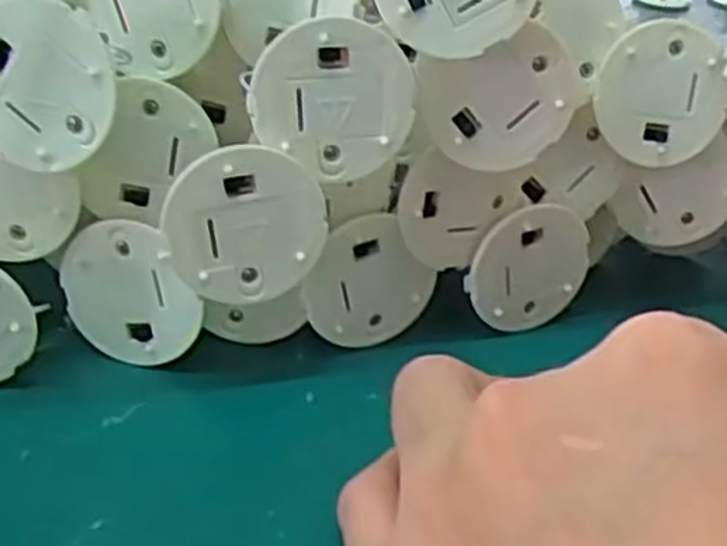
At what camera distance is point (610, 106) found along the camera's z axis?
25.5 centimetres

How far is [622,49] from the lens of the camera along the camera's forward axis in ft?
0.82

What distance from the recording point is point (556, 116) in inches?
9.39

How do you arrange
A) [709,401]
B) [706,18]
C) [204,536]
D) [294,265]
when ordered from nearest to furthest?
[709,401], [204,536], [294,265], [706,18]

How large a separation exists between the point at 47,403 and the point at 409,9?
5.13 inches

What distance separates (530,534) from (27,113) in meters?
0.15

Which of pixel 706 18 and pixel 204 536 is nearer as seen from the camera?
pixel 204 536

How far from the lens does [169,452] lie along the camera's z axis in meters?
0.23

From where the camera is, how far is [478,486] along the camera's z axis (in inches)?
6.34

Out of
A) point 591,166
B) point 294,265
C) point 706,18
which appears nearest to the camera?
point 294,265

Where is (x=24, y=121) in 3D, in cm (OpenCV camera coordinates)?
(-7.8, -3.5, 22.2)

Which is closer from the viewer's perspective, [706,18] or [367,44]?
[367,44]

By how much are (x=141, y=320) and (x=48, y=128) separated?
0.06 m

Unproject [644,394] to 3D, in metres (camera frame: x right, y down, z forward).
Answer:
(0.046, 0.020, 0.153)

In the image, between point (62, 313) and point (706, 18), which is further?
point (706, 18)

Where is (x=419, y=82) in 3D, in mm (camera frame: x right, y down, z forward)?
(14, -46, 228)

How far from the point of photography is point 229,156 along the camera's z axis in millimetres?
221

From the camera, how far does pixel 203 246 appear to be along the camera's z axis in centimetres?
22.8

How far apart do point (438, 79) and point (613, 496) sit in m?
0.12

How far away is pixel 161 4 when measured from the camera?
0.761ft

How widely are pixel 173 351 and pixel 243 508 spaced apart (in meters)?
0.05

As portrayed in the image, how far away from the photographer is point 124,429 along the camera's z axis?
0.765ft

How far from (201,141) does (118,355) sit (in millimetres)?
62
